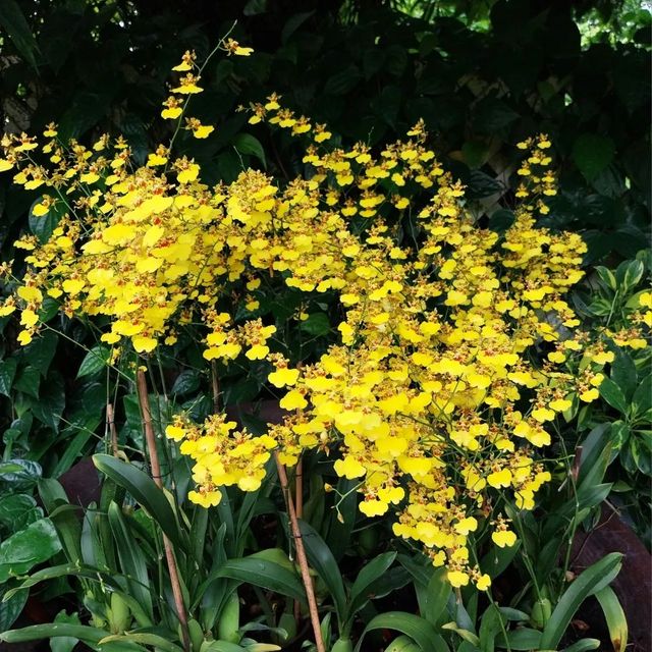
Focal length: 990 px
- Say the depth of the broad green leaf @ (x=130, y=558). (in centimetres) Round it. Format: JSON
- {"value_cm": 182}
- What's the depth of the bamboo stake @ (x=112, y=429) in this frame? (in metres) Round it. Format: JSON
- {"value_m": 1.88}
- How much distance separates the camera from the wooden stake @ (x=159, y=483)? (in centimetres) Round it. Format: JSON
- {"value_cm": 171}
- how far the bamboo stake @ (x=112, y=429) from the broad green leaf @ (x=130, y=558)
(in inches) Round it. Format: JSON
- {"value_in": 10}
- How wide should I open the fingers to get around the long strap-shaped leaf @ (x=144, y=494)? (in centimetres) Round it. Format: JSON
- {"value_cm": 4}
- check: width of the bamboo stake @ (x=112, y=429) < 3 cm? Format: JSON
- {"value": true}
